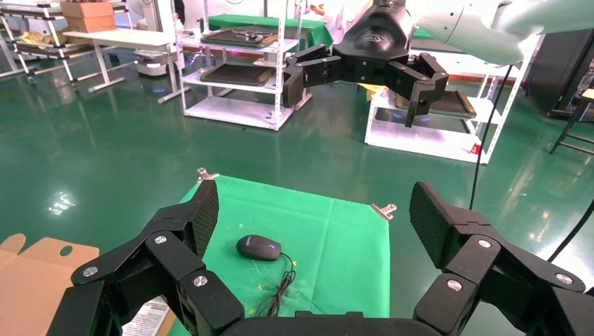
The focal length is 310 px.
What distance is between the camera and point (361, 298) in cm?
60.5

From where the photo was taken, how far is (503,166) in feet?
6.811

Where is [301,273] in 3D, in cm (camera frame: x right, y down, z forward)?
(0.8, 21.6, 64.8)

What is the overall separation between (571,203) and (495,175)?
0.409 m

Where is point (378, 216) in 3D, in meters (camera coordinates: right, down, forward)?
(0.211, 0.117, 0.794)

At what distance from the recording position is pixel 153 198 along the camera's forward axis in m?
1.776

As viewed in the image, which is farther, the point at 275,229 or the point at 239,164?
the point at 239,164

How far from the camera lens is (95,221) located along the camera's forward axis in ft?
5.302

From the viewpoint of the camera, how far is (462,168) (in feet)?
6.920

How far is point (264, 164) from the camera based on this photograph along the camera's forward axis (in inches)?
82.38

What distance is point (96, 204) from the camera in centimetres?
172.6

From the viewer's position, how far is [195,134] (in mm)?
2401

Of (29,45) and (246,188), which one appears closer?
(246,188)

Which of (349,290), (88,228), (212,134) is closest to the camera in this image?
(349,290)

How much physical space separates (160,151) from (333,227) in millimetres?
1797

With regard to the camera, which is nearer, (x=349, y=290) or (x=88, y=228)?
(x=349, y=290)

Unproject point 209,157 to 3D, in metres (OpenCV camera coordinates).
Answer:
(-0.618, -0.097, 2.128)

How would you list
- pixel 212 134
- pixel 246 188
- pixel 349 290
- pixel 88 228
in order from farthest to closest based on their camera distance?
pixel 212 134
pixel 88 228
pixel 246 188
pixel 349 290

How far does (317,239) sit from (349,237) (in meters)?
0.077

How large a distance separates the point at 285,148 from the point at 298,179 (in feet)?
1.257

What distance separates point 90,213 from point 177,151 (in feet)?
2.300

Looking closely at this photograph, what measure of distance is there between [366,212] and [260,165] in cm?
134.7

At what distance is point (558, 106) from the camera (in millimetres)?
2796
